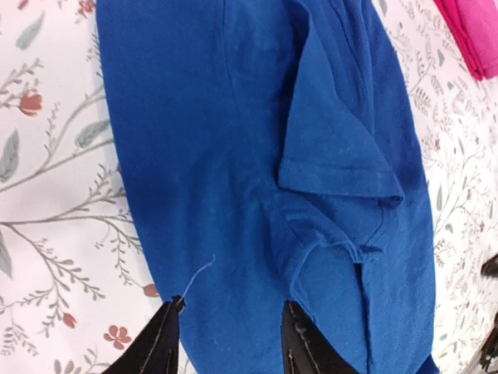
Does the right half of the photo contain less or more of the bare floral table cover at pixel (61, 294) than the left half?
Answer: less
Which side edge of the image, left or right, would the bare floral table cover at pixel (61, 294) reach if pushed sideways along the longest route out?
Answer: right
